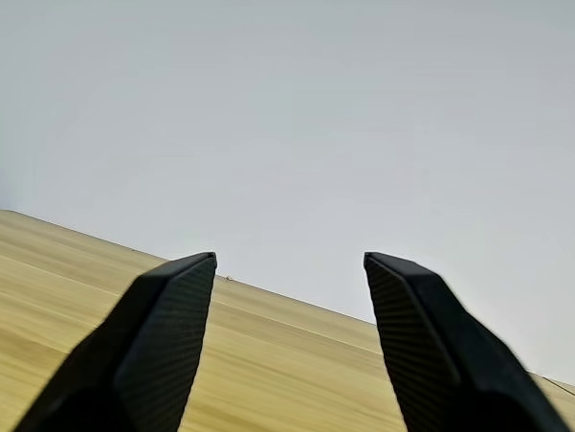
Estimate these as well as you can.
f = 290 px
Q: Depth of pixel <245, 367> from the viewer (centimeters)? Roughly is fine.
A: 35
Q: What's the distance from my viewpoint to pixel <17, 340> (centimeters)? Roughly is fine.
A: 28
Q: For my depth test, please say which of pixel <277, 360> and pixel <191, 420> is the farther object.
A: pixel <277, 360>
Q: How far off is pixel <371, 173> from whoever took this picture (centimeters)? Roughly is fine.
A: 69
Q: Given pixel <446, 214> and pixel <159, 291>, return the one farther from the camera.
A: pixel <446, 214>
Q: Pixel <191, 420> to pixel <277, 360>, how far (centimeters)? Roughly is fine.
A: 16
